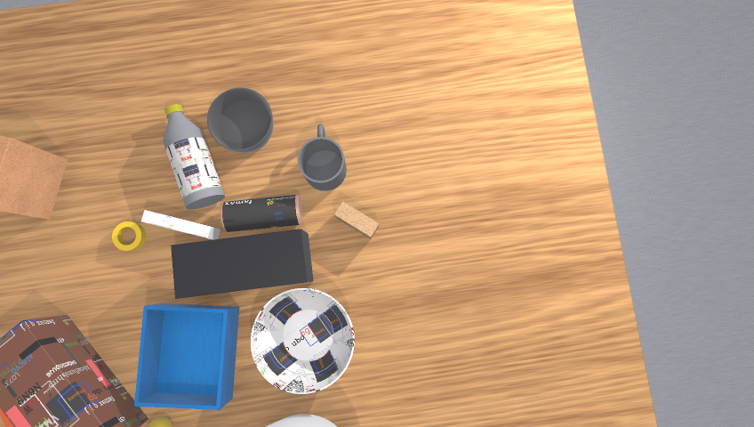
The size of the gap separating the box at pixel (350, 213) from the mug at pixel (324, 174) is 3.4 cm.
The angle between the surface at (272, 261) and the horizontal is 0°.
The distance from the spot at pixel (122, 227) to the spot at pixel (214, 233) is 16.4 cm.
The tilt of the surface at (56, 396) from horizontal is 0°.
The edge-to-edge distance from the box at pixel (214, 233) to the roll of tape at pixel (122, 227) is 2.0 cm.
